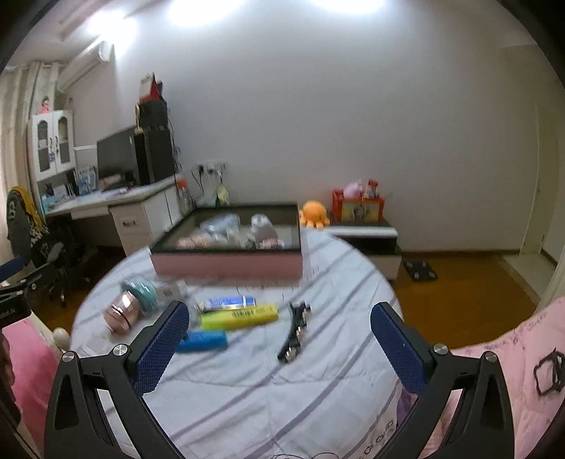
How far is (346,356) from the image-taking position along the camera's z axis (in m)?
0.21

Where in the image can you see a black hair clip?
(295, 334)

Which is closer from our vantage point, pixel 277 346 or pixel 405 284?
pixel 277 346

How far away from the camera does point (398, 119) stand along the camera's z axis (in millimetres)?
1179

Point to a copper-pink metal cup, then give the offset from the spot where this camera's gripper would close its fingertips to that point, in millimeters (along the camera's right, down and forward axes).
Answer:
(122, 313), offset (-215, 61, 103)

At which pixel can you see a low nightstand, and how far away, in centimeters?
[364, 240], 121.8 centimeters

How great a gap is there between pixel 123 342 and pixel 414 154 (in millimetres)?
1784

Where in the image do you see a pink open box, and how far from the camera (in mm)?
(230, 263), 350 mm

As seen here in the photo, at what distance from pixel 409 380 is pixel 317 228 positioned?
3.967ft

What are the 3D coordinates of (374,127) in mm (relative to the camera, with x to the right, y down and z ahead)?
(661, -780, 1232)

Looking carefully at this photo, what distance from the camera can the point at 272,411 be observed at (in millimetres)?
158

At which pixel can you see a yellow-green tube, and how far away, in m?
(238, 314), 0.268 m

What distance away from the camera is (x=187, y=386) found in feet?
0.59

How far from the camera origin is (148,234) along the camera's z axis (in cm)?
112.5

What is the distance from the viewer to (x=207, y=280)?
35.6 cm

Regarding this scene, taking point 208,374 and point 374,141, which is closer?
point 208,374

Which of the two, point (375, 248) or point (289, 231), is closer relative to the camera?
point (289, 231)

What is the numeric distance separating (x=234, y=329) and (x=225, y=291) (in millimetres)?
83

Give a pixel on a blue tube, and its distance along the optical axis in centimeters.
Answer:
(203,341), 22.7 centimeters

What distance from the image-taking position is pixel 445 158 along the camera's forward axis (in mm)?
1240

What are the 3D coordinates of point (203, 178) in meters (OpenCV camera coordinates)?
(-0.538, -0.463, 1.469)

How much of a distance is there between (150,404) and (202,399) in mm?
60

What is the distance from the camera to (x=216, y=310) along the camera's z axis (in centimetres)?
27.9
